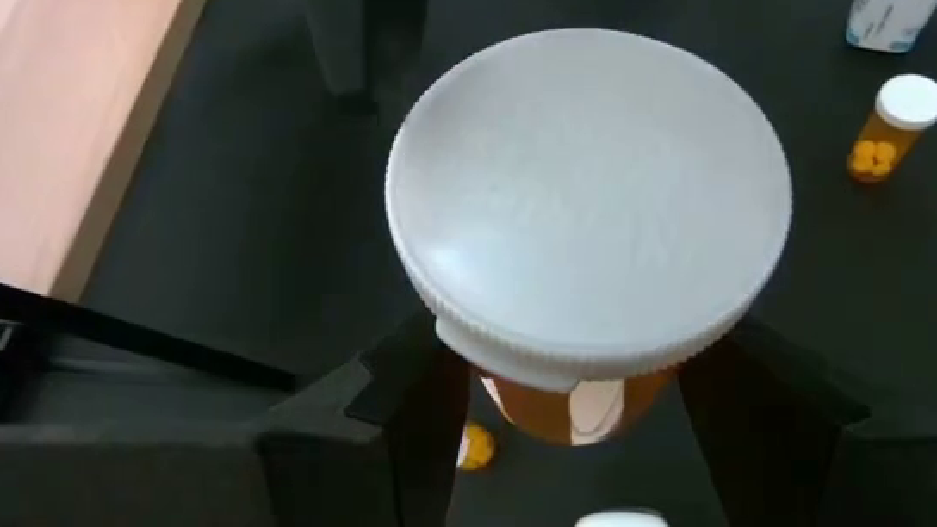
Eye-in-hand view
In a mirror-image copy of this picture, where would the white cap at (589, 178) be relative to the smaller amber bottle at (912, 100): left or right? Right.
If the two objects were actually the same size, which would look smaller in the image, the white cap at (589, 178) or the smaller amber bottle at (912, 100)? The smaller amber bottle.
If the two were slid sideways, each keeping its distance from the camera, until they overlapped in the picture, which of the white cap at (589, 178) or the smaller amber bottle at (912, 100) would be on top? The white cap.
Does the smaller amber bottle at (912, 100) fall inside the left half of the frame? No.
